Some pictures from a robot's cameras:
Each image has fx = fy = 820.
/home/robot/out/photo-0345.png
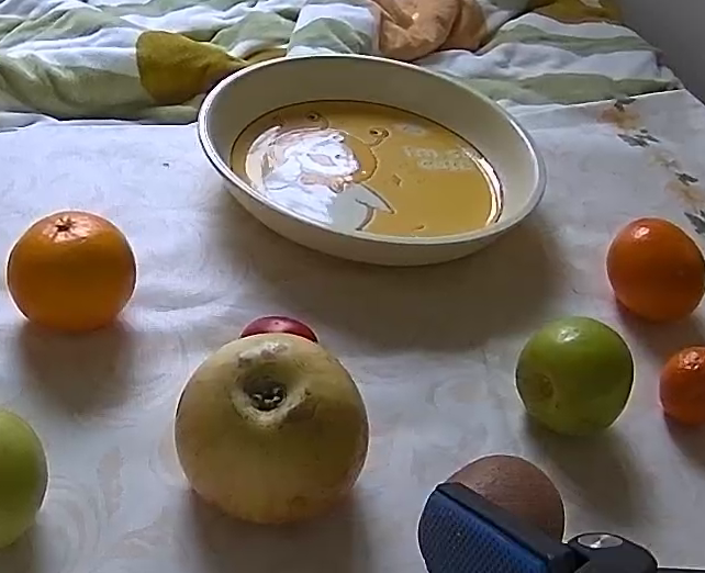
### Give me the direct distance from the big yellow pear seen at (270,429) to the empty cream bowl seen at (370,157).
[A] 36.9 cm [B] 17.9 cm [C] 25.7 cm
C

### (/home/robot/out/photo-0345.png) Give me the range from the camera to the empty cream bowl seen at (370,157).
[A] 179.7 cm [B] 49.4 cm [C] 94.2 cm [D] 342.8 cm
B

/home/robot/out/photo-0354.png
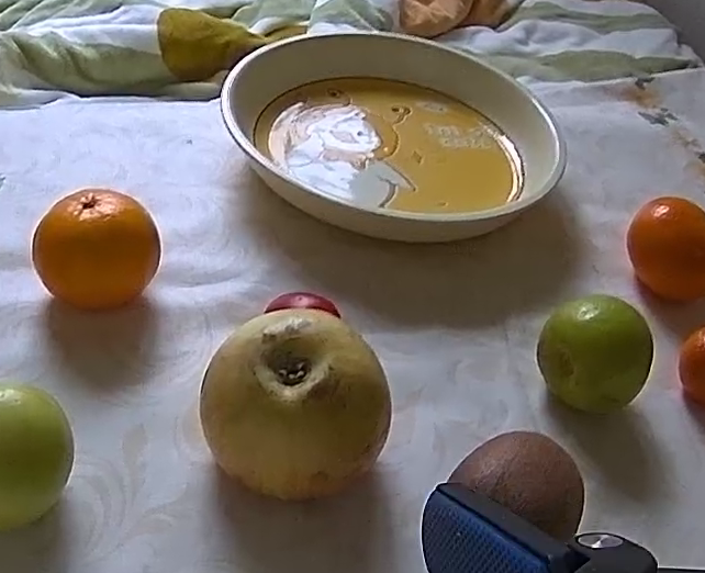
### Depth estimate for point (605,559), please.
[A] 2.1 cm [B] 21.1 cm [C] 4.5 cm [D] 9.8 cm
D

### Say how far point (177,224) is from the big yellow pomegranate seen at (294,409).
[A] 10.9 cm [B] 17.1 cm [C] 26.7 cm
B

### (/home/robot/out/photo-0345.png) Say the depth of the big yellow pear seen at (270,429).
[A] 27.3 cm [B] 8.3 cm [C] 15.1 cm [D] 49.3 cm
A

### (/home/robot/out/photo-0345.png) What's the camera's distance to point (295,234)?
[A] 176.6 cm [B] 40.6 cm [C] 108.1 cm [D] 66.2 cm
B

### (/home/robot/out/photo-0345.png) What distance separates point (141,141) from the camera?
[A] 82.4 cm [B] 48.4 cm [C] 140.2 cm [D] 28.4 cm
B

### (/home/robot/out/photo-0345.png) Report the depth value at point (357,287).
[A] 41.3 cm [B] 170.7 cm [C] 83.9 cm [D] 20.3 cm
A

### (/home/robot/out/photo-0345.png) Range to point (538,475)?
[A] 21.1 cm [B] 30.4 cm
B

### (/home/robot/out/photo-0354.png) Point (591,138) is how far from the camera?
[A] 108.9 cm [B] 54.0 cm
B

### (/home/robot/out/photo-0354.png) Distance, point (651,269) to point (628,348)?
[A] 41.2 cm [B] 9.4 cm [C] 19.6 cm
B

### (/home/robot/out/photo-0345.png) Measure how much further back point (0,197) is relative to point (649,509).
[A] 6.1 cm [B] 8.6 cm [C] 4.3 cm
B

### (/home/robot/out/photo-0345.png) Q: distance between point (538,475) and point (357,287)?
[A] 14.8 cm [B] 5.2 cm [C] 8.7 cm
A

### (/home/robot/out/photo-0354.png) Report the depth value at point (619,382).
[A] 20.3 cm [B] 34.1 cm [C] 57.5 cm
B

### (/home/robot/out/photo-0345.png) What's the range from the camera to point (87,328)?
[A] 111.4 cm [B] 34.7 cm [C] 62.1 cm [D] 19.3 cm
B

